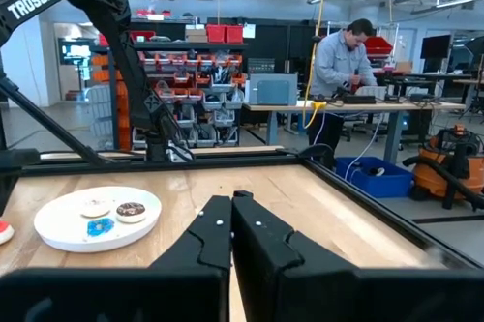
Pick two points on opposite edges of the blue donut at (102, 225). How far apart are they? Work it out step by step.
Physical size ≈ 3.9 cm
Edge pixels: (87, 229), (114, 224)
Apparent size = sqrt((114 - 87)^2 + (229 - 224)^2) = 27 px
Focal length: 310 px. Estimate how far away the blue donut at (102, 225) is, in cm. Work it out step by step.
Distance from the camera = focal length * physical size / apparent size = 310 * 3.9 / 27 = 44.8 cm
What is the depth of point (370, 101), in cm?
239.9
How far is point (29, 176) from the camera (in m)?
0.725
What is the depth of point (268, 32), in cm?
439.9
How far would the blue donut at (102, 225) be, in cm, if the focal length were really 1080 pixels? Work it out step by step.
Distance from the camera = focal length * physical size / apparent size = 1080 * 3.9 / 27 = 156.0 cm
